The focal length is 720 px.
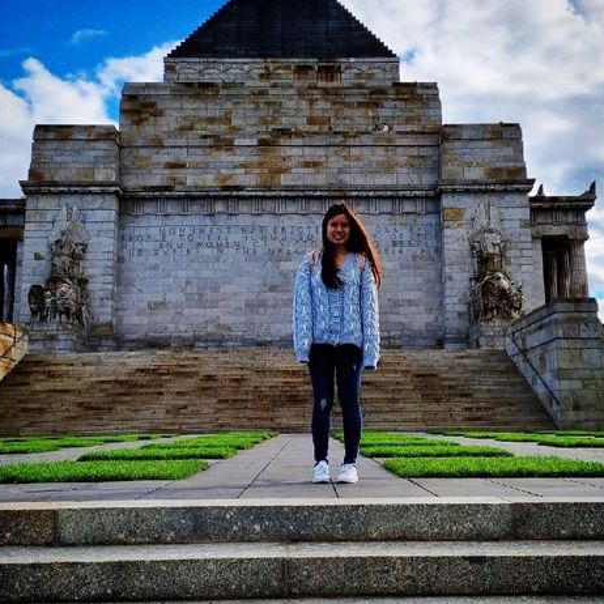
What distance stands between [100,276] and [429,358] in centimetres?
1359

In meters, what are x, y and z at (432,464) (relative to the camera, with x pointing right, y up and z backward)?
(1.18, -1.48, -6.52)

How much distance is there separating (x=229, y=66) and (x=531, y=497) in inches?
1375

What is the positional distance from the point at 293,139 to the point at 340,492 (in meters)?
25.8

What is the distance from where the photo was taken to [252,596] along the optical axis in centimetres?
378

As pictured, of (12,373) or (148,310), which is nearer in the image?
(12,373)

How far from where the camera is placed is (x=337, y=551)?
397cm

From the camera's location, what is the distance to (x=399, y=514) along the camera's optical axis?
4.21 m

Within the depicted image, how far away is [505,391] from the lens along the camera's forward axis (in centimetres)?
1908

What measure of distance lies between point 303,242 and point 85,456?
69.0 ft

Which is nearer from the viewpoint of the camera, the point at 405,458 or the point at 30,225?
the point at 405,458

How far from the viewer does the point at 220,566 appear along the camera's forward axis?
12.5ft

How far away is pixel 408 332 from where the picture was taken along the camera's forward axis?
2803 cm

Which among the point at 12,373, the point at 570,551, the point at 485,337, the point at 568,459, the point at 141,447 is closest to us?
the point at 570,551

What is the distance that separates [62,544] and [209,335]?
23.9 metres

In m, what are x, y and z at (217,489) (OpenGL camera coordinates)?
(-0.62, -1.38, -5.28)

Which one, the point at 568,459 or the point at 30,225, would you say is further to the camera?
the point at 30,225

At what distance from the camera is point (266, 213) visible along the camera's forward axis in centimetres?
2878

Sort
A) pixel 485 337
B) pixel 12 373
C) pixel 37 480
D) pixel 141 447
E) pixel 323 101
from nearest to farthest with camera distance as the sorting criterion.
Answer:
pixel 37 480 → pixel 141 447 → pixel 12 373 → pixel 485 337 → pixel 323 101

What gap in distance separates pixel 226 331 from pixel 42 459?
19.6m

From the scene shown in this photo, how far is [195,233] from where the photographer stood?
94.1 ft

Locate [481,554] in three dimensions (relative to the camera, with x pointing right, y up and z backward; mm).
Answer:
(963, -1354, -3852)

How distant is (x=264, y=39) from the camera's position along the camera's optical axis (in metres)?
38.0
